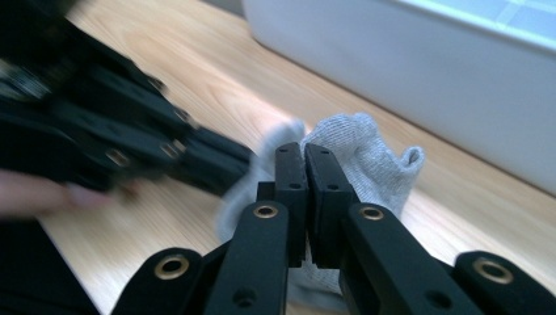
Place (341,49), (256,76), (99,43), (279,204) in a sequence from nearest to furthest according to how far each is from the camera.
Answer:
(279,204) < (99,43) < (341,49) < (256,76)

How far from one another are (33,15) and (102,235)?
11.2 cm

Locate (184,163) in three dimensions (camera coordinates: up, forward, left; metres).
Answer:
(-0.003, 0.133, 0.043)

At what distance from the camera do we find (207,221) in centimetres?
16.2

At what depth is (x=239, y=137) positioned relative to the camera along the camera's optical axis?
195 mm

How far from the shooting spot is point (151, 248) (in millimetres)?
154

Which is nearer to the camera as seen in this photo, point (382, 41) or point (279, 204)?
point (279, 204)

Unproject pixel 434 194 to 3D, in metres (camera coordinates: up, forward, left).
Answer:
(-0.022, 0.163, -0.090)

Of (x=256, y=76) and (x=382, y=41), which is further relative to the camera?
(x=256, y=76)

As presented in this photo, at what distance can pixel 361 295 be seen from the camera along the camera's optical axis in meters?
0.064

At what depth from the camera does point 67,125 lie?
102mm

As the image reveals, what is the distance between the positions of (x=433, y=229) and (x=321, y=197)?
10.8cm

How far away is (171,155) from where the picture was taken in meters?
0.125

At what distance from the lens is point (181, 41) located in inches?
10.32

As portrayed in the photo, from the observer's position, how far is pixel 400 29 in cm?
14.8

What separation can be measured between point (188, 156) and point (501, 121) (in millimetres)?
158

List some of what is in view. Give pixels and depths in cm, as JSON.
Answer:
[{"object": "sock", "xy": [374, 158], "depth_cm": 12.3}]

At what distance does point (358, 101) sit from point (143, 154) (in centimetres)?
14.9
